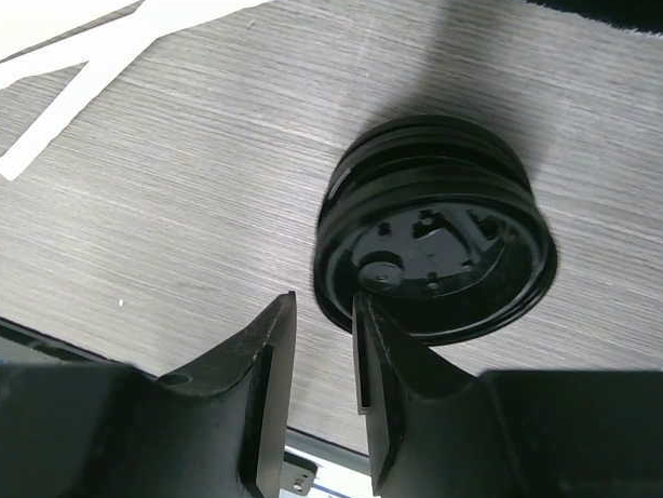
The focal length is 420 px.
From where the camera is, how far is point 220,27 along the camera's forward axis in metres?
0.19

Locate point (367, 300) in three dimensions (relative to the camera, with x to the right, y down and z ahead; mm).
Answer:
(11, 16, 134)

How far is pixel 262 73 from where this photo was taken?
0.638 ft

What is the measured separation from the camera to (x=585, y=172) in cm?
18.3

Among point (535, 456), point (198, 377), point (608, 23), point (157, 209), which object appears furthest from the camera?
point (157, 209)

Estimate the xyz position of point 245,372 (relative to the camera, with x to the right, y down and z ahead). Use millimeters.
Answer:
(-16, 23, 78)

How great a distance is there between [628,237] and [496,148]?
90 mm

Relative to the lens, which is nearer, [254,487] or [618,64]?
[254,487]

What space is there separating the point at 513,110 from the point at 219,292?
217 mm

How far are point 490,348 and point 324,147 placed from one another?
0.528 feet

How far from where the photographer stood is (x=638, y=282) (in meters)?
0.21

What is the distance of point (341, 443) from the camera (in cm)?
38.8

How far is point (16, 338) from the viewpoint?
0.45m

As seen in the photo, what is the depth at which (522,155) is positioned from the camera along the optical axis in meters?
0.19

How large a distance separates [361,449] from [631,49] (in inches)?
14.05

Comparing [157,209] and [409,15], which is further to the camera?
[157,209]

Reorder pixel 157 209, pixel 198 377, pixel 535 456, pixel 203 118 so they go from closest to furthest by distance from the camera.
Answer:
pixel 535 456 < pixel 198 377 < pixel 203 118 < pixel 157 209

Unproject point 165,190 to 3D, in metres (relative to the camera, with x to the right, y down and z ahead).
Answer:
(-0.100, -0.035, 0.254)

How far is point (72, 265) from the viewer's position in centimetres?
32.8

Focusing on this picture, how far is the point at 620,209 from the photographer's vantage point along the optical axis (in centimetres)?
18.8

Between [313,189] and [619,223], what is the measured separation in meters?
0.15

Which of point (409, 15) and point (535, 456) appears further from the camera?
point (409, 15)

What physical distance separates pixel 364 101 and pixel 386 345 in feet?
0.42
